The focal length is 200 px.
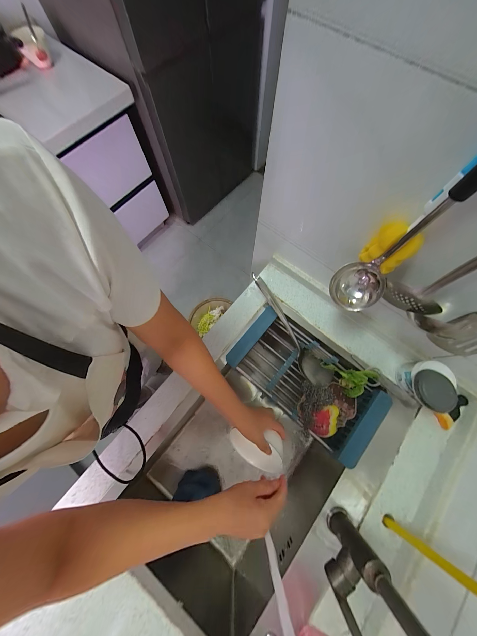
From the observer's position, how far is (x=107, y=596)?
0.387 m

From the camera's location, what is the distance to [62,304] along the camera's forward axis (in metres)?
0.165

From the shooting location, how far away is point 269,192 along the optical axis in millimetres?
492

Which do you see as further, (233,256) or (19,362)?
(233,256)

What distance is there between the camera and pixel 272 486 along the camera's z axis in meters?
0.352

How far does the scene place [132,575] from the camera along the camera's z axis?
0.401 metres

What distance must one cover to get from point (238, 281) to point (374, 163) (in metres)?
1.240

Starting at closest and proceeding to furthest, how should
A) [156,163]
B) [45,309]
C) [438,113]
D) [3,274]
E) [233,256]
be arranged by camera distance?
1. [3,274]
2. [45,309]
3. [438,113]
4. [156,163]
5. [233,256]

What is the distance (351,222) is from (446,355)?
376mm

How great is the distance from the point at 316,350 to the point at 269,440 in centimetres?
27.1

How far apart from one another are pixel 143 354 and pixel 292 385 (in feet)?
1.455

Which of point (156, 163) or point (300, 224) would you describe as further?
point (156, 163)

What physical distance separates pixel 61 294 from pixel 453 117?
570 millimetres

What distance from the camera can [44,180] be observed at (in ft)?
0.450

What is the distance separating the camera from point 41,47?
0.755m

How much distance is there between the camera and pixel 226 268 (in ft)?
5.140

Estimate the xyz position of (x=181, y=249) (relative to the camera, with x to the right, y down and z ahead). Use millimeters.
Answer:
(-453, -541, 1609)

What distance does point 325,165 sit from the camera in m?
0.407

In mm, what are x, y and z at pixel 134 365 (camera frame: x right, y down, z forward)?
(-259, 118, 508)

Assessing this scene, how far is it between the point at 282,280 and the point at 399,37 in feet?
1.345

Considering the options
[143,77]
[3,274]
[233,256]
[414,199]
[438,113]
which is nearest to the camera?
[3,274]

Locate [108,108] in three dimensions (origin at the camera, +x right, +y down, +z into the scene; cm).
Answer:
(-58.3, -93.9, 91.3)
